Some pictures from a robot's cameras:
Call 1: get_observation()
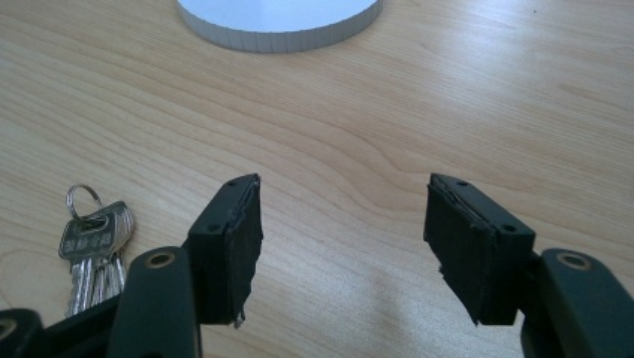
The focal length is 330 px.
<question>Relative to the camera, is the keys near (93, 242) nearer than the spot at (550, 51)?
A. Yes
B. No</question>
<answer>A. Yes</answer>
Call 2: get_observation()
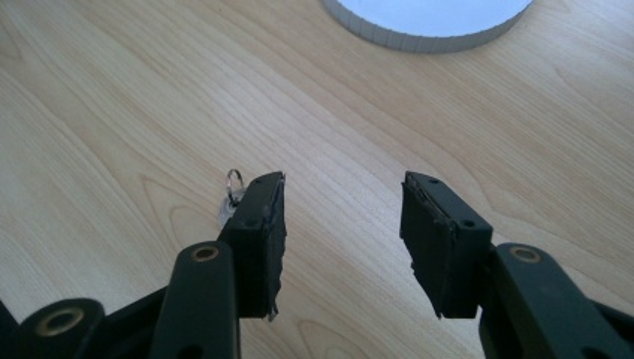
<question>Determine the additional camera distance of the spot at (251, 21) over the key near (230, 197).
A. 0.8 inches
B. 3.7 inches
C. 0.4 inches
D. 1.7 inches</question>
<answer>D. 1.7 inches</answer>
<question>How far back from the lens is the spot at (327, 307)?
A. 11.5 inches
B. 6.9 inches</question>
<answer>B. 6.9 inches</answer>
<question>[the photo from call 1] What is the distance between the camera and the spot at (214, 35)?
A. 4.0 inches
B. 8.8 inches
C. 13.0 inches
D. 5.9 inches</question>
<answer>B. 8.8 inches</answer>
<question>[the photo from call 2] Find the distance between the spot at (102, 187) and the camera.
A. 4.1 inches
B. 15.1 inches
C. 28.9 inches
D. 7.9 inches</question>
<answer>D. 7.9 inches</answer>
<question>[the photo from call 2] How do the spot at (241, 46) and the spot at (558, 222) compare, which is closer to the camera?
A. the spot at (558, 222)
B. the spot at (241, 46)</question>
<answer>A. the spot at (558, 222)</answer>
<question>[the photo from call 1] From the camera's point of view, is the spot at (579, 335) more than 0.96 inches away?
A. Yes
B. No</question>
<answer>A. Yes</answer>
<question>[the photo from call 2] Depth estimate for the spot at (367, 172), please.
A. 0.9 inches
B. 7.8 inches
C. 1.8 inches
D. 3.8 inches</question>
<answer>B. 7.8 inches</answer>
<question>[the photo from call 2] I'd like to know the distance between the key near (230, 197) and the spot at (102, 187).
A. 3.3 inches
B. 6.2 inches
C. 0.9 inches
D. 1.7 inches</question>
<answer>A. 3.3 inches</answer>
